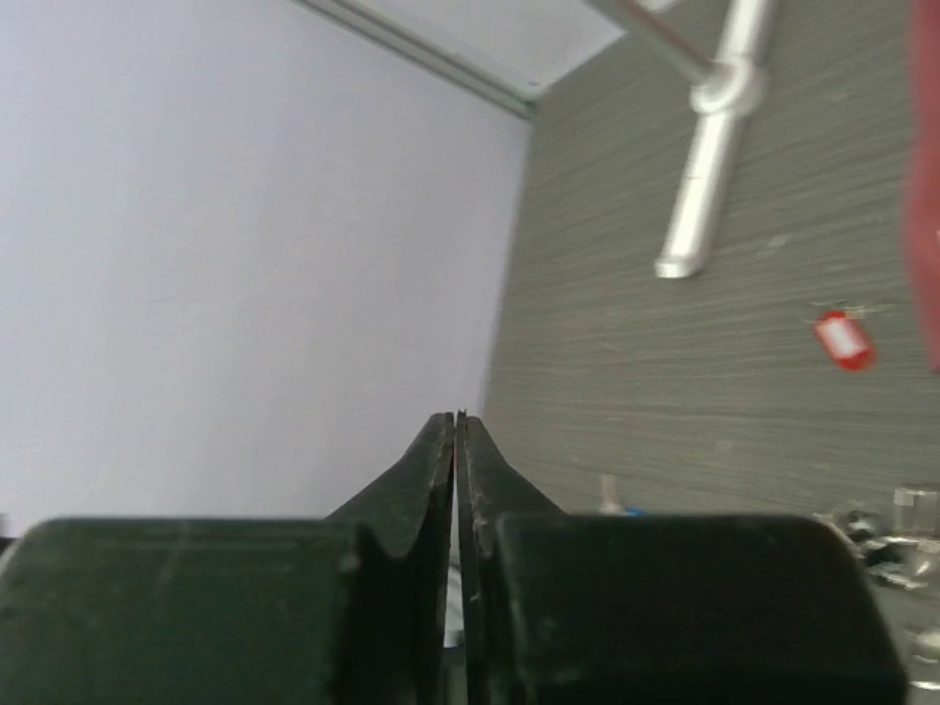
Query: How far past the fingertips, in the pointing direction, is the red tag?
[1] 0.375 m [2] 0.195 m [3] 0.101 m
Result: [2] 0.195 m
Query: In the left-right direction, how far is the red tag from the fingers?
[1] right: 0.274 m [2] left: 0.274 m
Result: [1] right: 0.274 m
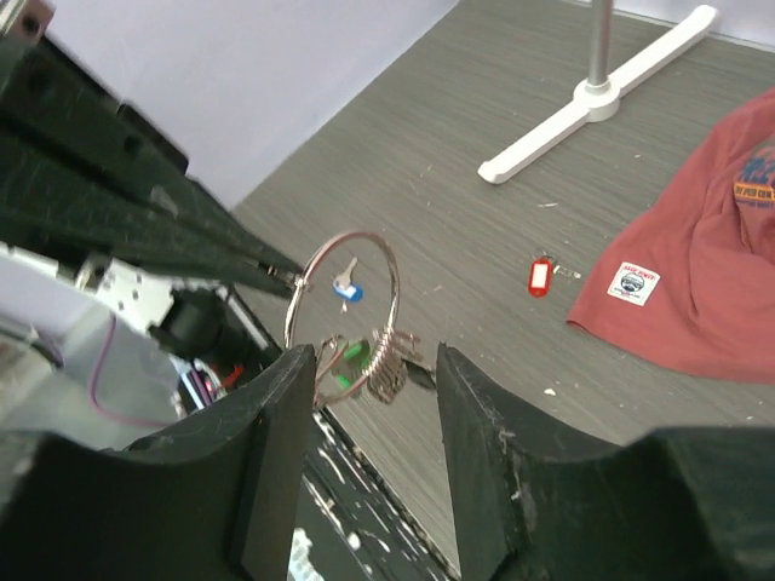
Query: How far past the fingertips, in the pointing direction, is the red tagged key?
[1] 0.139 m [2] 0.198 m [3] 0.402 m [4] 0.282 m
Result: [4] 0.282 m
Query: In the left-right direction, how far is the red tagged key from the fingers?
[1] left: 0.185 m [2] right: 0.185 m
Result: [2] right: 0.185 m
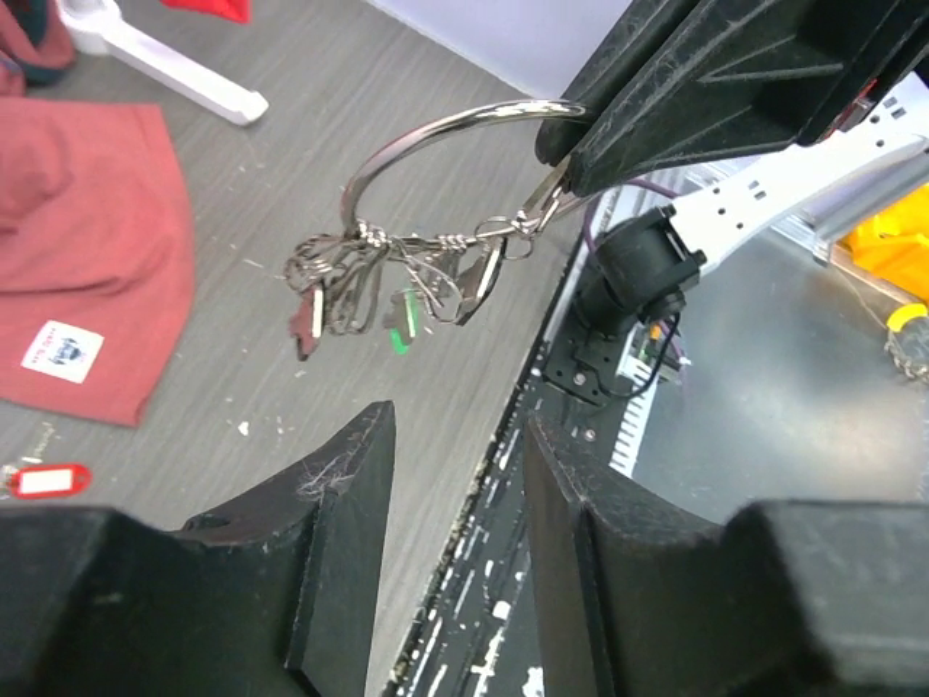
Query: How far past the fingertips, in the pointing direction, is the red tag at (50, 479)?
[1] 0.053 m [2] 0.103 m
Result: [2] 0.103 m
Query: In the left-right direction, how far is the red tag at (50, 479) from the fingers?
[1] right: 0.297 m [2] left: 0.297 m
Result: [2] left: 0.297 m
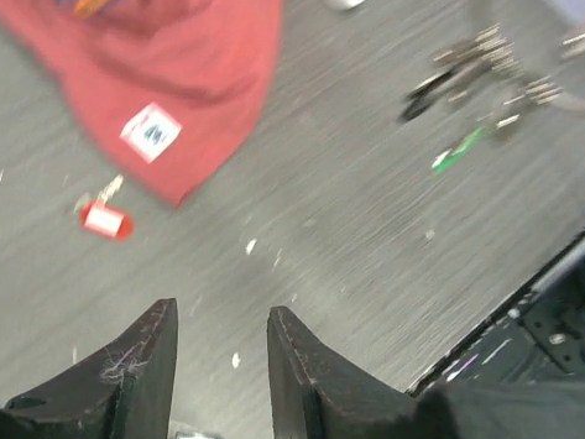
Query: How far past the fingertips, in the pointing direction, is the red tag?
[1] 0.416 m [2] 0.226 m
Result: [2] 0.226 m
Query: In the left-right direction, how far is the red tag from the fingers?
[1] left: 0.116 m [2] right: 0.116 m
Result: [1] left: 0.116 m
